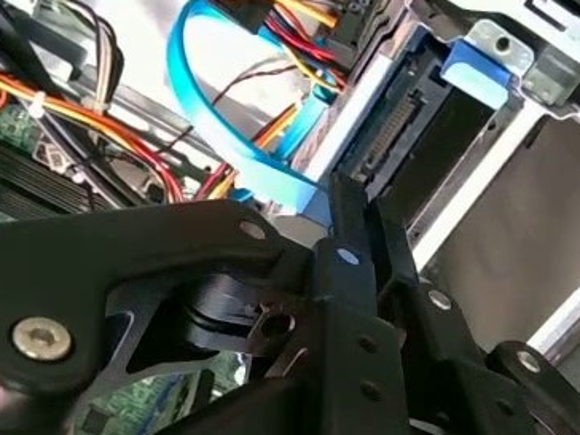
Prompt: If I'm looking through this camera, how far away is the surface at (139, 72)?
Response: 32.6 cm.

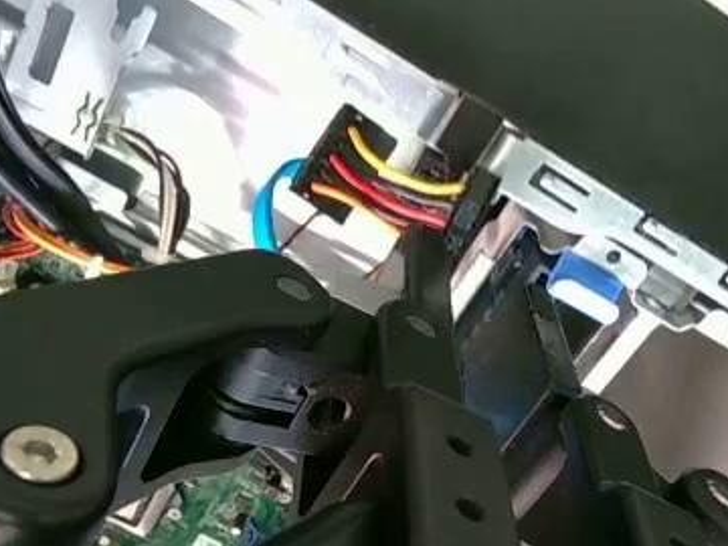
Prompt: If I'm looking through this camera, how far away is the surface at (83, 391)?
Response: 7.8 cm.

